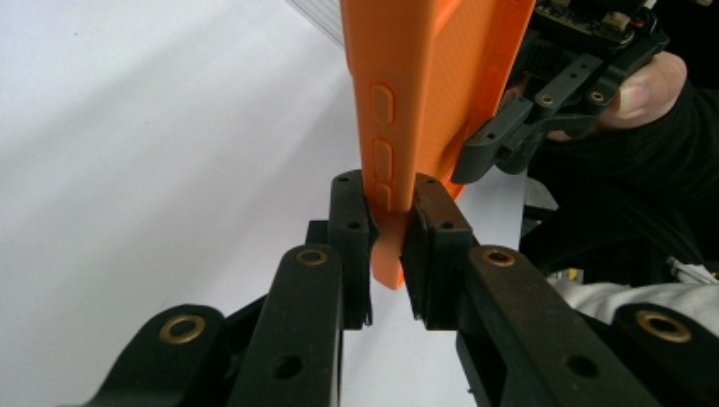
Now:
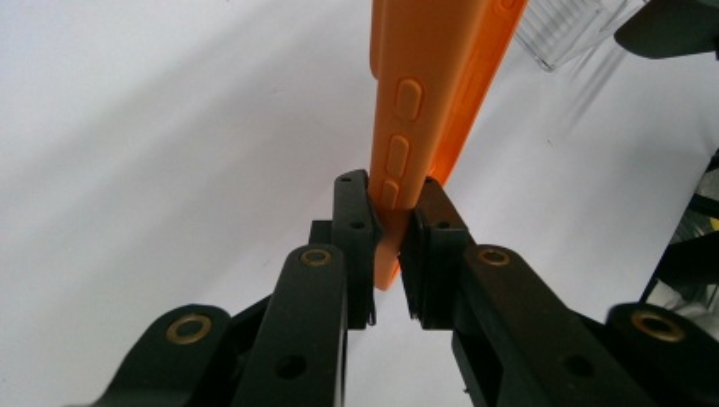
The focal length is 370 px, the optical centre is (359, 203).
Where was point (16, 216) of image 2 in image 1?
out of view
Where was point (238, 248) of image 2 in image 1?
[124, 294]
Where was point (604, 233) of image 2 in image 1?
[476, 223]
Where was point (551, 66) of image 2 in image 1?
hidden
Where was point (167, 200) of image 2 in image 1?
[16, 253]
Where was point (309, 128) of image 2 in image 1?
[192, 157]
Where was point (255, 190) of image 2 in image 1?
[137, 227]
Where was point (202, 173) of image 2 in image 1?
[65, 216]
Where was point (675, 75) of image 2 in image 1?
hidden
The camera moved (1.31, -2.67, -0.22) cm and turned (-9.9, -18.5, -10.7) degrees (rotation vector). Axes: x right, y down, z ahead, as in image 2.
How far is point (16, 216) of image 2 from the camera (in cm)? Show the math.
Match in image 1: out of view, so can't triangulate
Depth ≈ 15.5 cm
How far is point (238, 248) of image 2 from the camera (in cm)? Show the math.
Match in image 1: (124, 294)
Lens distortion: small
Without the rotation = (124, 294) rotated by (9.9, 18.5, 10.7) degrees = (264, 193)
Parallax in y = 193 - 248 = -55 px
Pixels from centre = 193 - 203 = -10 px
Depth = (focal length · move down - pixels from centre · move ahead) / parallax = (370 · (-2.67) - (-10) · (-0.22)) / (-55) = (-987.9 - 2.2) / (-55) = -990.1 / (-55) = 18.0 cm
